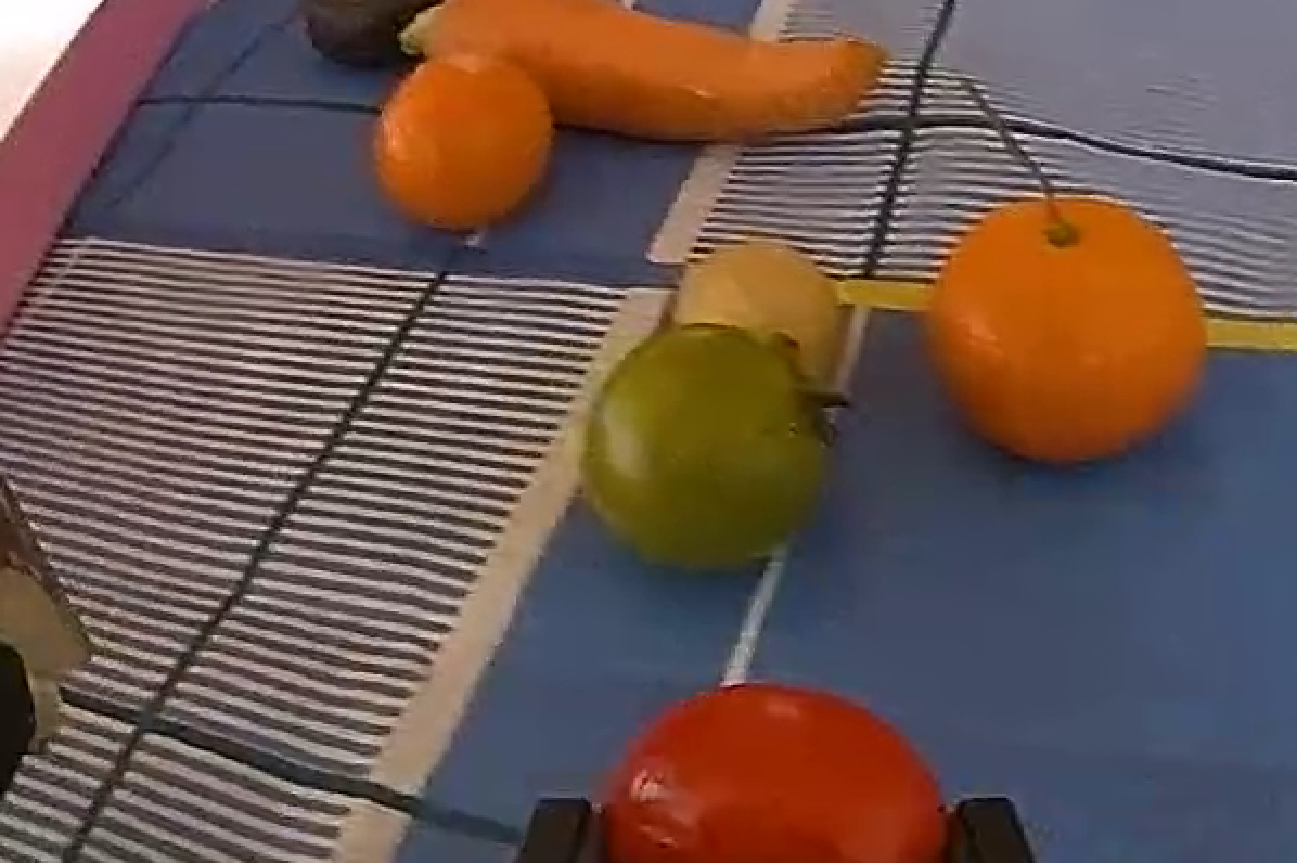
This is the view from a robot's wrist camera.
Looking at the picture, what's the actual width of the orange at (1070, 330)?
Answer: 3.9 centimeters
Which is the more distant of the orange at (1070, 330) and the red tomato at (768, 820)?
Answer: The orange
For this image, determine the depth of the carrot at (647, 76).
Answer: 25.3 centimeters
